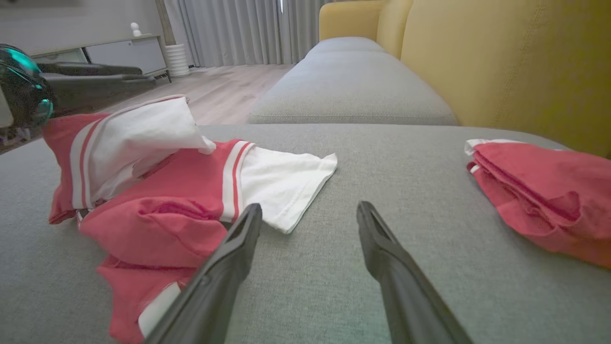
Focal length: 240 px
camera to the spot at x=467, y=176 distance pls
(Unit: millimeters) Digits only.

256

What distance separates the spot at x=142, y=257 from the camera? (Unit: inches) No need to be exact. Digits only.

5

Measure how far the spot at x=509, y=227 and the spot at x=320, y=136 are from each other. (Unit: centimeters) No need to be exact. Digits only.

25

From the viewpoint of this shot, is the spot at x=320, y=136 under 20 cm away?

no

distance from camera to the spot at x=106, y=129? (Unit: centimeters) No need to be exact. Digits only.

18

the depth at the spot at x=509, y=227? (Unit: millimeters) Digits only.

196

